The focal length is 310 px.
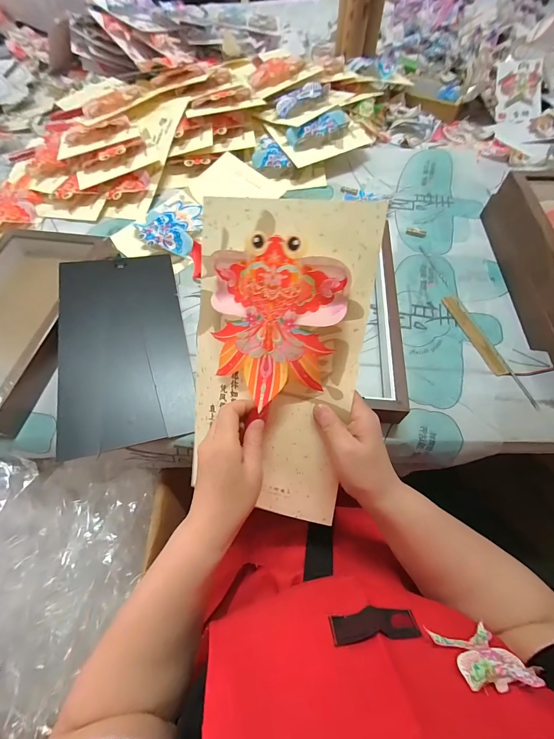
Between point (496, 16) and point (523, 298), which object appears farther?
point (496, 16)

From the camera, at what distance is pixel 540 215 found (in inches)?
17.96

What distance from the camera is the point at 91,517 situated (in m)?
0.50

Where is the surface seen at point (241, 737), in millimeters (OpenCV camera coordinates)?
(-20, 209, 176)

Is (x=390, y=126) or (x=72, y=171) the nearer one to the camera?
(x=72, y=171)

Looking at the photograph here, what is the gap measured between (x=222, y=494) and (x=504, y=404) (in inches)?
14.94

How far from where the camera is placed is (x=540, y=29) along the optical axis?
77.3 cm

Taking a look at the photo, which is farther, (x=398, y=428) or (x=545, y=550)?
(x=545, y=550)

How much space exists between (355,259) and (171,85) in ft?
2.57

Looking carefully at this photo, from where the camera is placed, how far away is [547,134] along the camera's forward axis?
2.386ft

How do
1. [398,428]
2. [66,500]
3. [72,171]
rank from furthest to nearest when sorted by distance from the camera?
1. [72,171]
2. [66,500]
3. [398,428]

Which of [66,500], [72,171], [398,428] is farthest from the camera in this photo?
[72,171]

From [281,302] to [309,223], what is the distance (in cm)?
7.6

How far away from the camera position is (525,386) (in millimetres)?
423

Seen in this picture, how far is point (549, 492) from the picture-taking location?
860mm

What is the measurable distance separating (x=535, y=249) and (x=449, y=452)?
32.3 centimetres

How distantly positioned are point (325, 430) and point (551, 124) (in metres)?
0.97

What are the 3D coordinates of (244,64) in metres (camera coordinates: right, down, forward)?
(-0.089, -0.846, 0.859)

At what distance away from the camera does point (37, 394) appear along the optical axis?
1.432ft

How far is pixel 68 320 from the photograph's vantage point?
458 millimetres

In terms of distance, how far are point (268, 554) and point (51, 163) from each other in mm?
875

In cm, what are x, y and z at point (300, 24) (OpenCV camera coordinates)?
(8.9, -130.7, 117.4)

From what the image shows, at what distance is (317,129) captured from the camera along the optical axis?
656 millimetres
